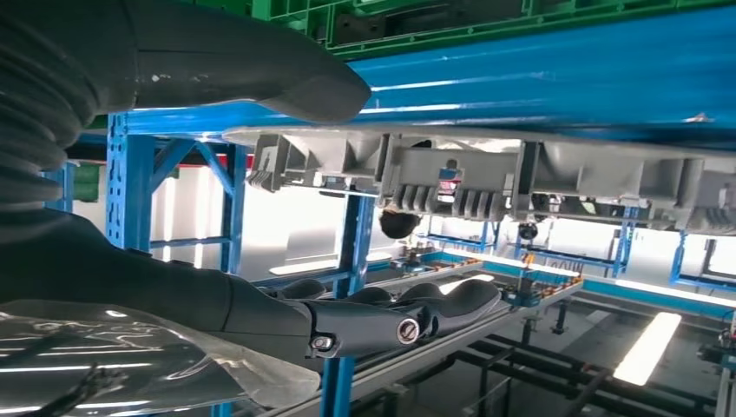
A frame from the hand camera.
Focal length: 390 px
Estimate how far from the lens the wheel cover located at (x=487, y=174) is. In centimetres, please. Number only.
19.2
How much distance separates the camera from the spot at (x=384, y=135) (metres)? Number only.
0.206
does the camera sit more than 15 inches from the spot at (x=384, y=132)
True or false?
False.
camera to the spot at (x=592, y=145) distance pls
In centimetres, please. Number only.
18.6
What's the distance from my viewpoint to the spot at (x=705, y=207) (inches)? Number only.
8.4
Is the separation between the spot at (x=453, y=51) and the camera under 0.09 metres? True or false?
False.
